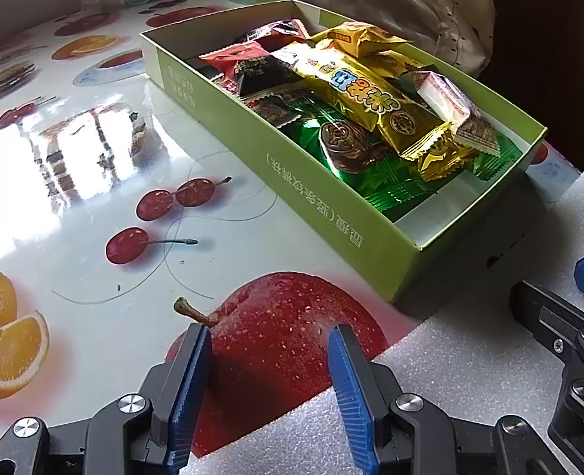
How far back from the lens is pixel column 547, row 323? Reply in plain English.
The camera's distance to pixel column 547, row 323 comes out to 110 mm.
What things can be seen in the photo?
A box, wrapped snacks, a fruit-print tablecloth, gripper fingers
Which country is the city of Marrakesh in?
Morocco
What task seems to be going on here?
Possibly handling wrapped snacks in a box
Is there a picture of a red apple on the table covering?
Yes, a large red apple is printed on it.
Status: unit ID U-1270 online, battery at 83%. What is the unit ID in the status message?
The unit ID is U-1270.
